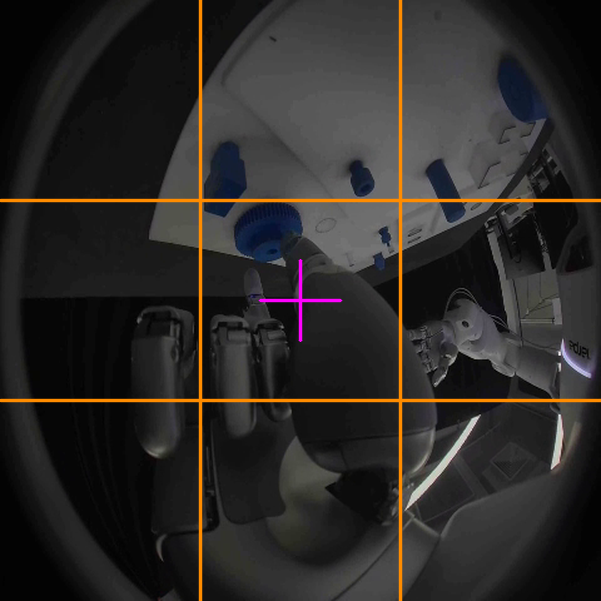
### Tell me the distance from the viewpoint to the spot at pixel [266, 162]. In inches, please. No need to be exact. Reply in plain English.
The spot at pixel [266, 162] sits 3 in from the camera.

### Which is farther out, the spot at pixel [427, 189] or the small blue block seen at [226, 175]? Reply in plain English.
Of the pair the spot at pixel [427, 189] and the small blue block seen at [226, 175], the one farther out is the spot at pixel [427, 189].

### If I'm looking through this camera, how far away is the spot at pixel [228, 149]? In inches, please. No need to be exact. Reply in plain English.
The spot at pixel [228, 149] appears at a camera distance of 3 in.

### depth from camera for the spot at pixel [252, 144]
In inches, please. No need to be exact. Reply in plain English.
The camera is separated from the spot at pixel [252, 144] by 3 in.

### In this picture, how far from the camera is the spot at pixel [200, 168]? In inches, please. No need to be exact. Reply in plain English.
Along the camera's viewing axis, the spot at pixel [200, 168] is 3 in out.

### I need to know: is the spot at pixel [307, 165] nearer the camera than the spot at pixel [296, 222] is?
Yes

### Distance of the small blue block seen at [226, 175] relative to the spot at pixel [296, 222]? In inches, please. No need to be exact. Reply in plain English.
A string stretched from the spot at pixel [296, 222] to the small blue block seen at [226, 175] would measure 3 in.

